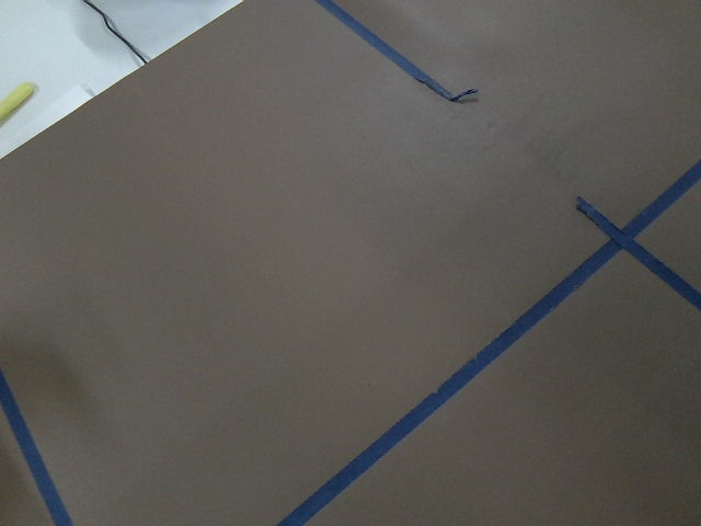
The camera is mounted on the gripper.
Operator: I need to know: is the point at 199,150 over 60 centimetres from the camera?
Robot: No.
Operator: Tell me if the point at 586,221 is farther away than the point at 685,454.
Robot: Yes.
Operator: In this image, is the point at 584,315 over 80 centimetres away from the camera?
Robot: No.
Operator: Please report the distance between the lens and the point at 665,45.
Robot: The depth is 40.7 centimetres.
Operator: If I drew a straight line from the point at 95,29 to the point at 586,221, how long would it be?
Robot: Estimated: 62.4 centimetres.
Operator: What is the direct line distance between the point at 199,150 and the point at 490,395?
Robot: Close to 29.8 centimetres.
